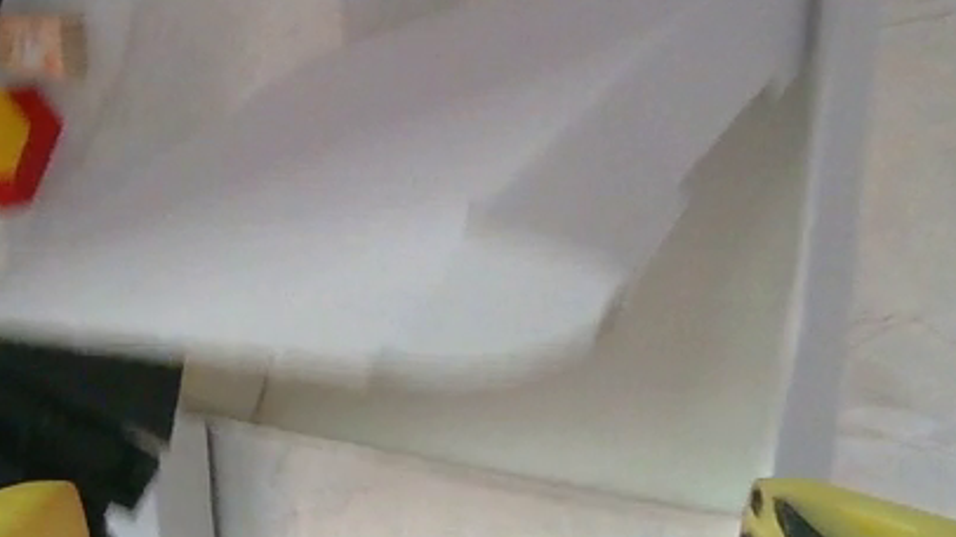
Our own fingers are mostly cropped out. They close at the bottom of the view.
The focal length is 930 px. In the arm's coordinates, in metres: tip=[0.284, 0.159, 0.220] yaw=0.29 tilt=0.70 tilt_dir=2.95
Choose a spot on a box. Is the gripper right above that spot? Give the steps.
Box: pixel (596, 201)
Spot straight below the gripper: (853, 207)
Gap right in the picture ≈ -0.006 m
Gap up in the picture ≈ 0.025 m
Picture right, in the arm's axes = (cos(yaw), sin(yaw)) = (cos(0.29), sin(0.29)) = (0.958, 0.286)
Picture up, in the arm's axes = (-sin(yaw), cos(yaw)) = (-0.286, 0.958)
Move = gap right × picture right + gap up × picture up = -0.006 × (0.958, 0.286) + 0.025 × (-0.286, 0.958) = (-0.013, 0.022) m
Target = tip + move = (0.284, 0.159) + (-0.013, 0.022) = (0.271, 0.181) m
Distance to move = √((-0.013)² + 0.022²) = 0.026 m
Lined up (within 0.02 m)? 0.026 ≥ 0.02, so no
